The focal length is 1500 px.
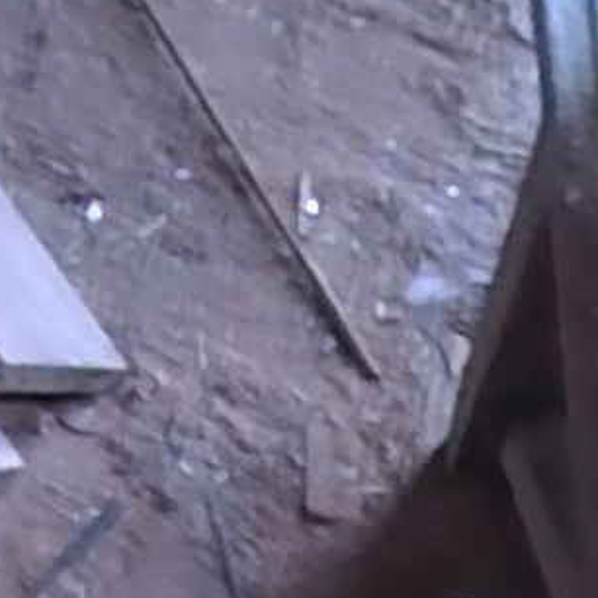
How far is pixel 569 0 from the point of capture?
874 millimetres

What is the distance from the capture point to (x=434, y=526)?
1371 mm

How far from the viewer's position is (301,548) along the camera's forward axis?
4.605 feet

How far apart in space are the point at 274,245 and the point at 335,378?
0.167m

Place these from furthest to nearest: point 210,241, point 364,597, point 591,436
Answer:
point 210,241
point 364,597
point 591,436

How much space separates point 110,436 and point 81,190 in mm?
279

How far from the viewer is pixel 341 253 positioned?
1.534 m

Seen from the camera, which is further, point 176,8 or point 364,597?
point 176,8

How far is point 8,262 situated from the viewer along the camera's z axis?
146.7 centimetres

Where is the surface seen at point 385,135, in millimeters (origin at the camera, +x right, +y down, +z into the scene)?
(93, -175, 1601)

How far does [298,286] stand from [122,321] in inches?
7.12

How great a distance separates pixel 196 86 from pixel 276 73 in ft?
0.297

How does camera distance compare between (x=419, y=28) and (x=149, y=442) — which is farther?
(x=419, y=28)

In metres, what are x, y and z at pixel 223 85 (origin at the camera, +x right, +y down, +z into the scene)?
(-0.082, -0.234, 1.635)

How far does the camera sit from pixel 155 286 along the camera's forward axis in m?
1.517

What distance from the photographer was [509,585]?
1327mm

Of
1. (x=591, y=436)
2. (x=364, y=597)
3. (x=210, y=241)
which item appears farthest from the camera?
(x=210, y=241)

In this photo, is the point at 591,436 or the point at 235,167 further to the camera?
the point at 235,167

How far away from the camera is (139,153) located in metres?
1.595

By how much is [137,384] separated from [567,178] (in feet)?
2.314

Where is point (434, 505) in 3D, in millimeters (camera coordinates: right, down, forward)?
(124, 188, 1370)

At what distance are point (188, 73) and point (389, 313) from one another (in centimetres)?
37.0

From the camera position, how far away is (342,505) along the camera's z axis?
1410 millimetres
